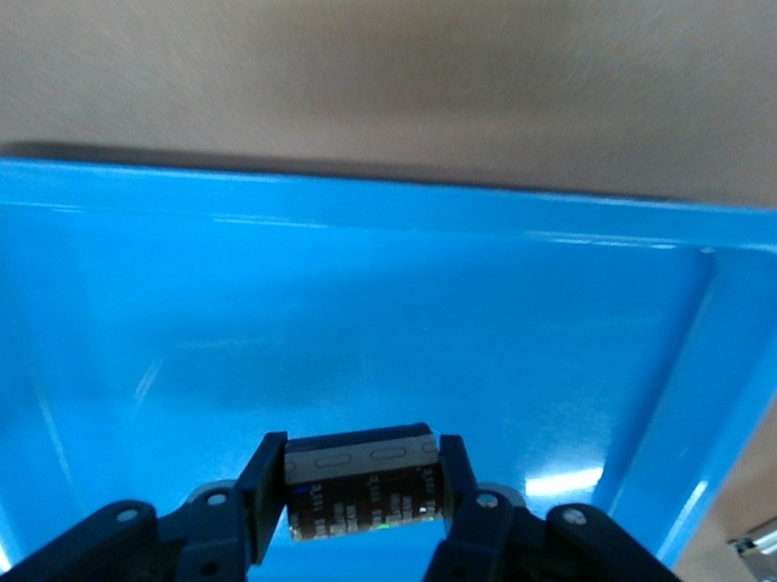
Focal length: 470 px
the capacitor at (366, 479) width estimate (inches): 1.1
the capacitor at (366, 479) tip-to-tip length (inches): 1.8
